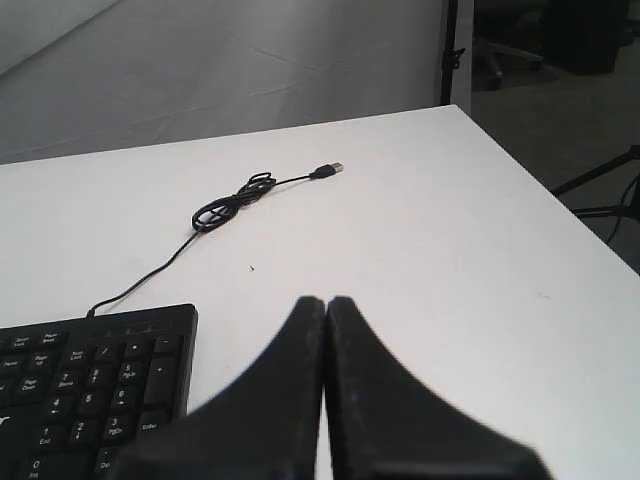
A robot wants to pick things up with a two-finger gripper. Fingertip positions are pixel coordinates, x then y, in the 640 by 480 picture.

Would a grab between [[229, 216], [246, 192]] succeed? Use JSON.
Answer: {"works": false, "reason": "too_narrow"}

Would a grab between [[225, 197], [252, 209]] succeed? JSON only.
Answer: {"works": true}

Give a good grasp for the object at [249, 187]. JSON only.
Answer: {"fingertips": [[219, 192], [257, 215]]}

